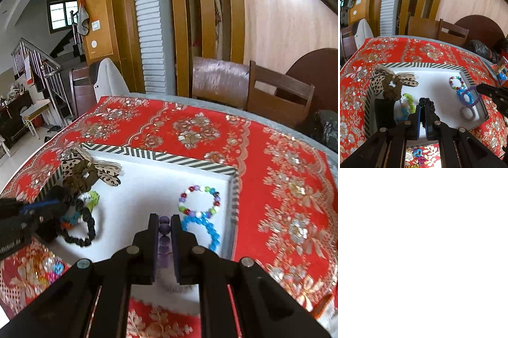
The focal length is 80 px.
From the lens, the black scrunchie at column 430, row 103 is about 12.4 centimetres away.
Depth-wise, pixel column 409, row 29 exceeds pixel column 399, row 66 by 55.0 centimetres.
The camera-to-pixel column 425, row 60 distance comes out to 32.8 centimetres.
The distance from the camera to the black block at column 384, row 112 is 13.8 centimetres.
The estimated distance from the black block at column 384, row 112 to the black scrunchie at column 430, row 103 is 9.6 centimetres.
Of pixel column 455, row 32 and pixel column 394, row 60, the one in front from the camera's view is pixel column 394, row 60.
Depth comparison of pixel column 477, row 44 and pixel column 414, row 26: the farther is pixel column 414, row 26.
